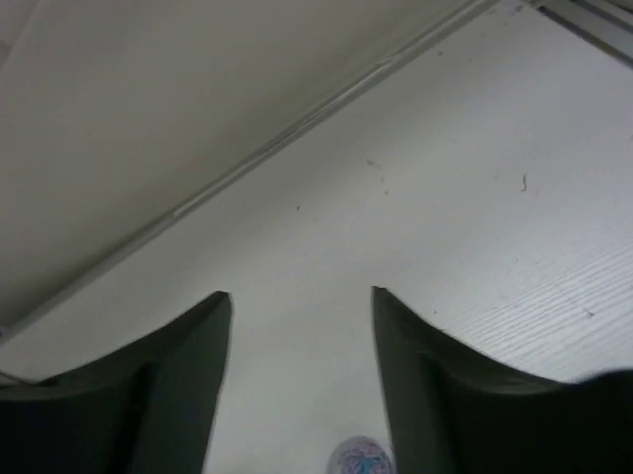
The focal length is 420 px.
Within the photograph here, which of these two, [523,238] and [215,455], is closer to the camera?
[215,455]

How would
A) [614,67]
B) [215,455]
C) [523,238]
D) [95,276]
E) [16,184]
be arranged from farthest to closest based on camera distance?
[95,276], [16,184], [614,67], [523,238], [215,455]

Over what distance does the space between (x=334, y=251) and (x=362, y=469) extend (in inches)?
16.25

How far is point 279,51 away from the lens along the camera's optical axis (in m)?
0.548

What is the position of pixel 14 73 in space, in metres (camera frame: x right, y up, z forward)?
(-0.339, 0.183, 0.468)

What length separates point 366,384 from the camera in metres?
0.068

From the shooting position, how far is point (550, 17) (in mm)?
488

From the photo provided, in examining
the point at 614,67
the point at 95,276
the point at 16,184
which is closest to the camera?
the point at 614,67

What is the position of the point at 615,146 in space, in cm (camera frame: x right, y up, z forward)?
(27.1, 8.2, 37.8)

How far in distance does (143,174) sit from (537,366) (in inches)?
22.10

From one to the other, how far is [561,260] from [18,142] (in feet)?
2.054

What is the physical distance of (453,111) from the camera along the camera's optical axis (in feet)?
1.595

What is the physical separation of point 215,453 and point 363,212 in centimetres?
42.4

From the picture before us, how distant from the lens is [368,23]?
1.834 feet

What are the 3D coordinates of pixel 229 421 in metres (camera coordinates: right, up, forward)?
(-0.016, -0.034, 0.078)

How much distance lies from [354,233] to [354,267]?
0.042 metres

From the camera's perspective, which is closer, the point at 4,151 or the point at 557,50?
the point at 557,50

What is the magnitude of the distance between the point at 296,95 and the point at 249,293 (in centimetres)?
29.6

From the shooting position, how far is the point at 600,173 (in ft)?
1.225

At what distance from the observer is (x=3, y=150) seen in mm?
531

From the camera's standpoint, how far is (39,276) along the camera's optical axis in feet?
2.392

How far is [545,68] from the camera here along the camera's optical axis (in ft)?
1.488
